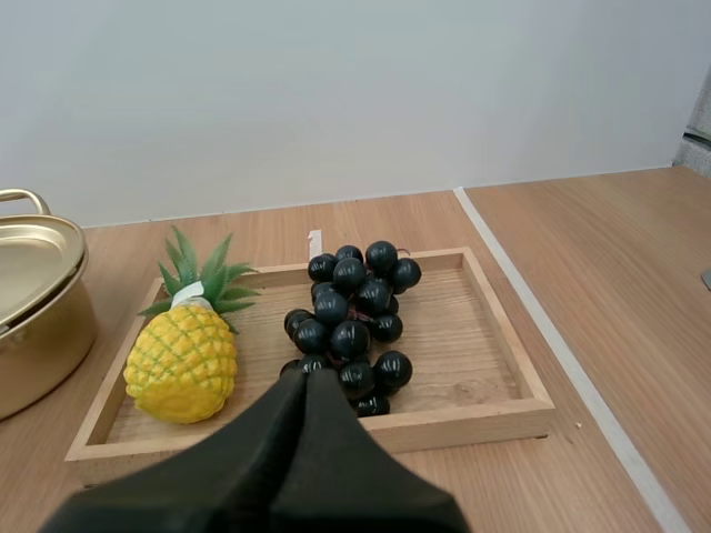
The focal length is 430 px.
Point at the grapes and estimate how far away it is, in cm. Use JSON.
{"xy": [353, 322], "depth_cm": 24.1}
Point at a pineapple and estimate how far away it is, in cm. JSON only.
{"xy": [183, 358], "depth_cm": 22.7}
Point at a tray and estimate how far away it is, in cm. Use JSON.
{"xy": [500, 416], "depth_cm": 22.7}
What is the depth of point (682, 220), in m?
0.41
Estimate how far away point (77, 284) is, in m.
0.29
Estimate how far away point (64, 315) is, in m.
0.28
